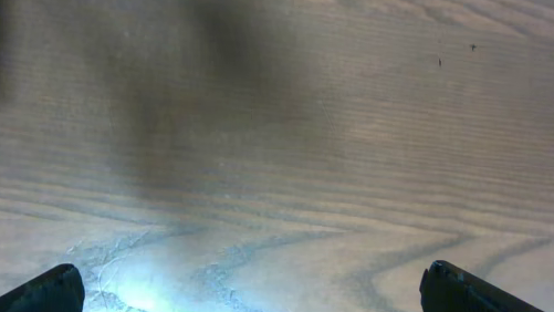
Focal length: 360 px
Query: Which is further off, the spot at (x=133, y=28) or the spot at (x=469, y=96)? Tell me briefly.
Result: I'd go with the spot at (x=469, y=96).
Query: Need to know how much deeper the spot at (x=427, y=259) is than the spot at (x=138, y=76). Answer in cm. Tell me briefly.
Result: 4.3 cm.
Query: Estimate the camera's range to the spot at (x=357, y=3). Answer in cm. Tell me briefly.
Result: Somewhere near 29.9 cm.
